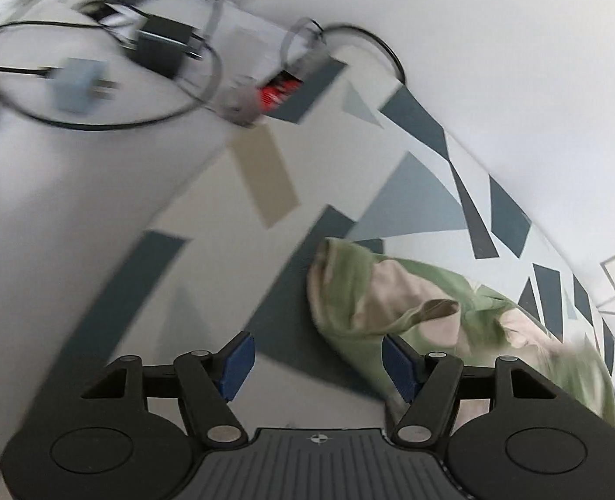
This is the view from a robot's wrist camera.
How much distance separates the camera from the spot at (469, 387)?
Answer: 3.3 in
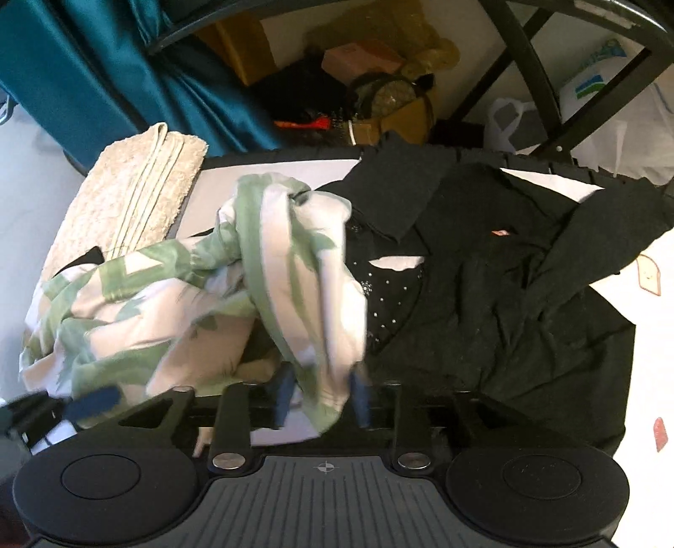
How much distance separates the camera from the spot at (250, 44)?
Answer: 21.5 in
